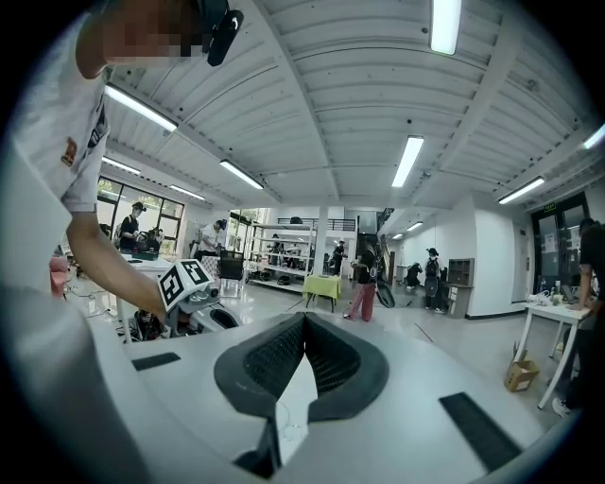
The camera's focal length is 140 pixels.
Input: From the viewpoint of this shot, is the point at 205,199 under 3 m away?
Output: No.
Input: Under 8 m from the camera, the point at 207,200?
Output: Yes.
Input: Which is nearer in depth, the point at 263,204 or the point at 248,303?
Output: It's the point at 248,303.
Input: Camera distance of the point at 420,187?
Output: The camera is 2.63 m from the point at 420,187.
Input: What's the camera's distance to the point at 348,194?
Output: The depth is 3.81 m.
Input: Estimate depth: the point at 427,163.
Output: Roughly 1.91 m from the viewpoint.
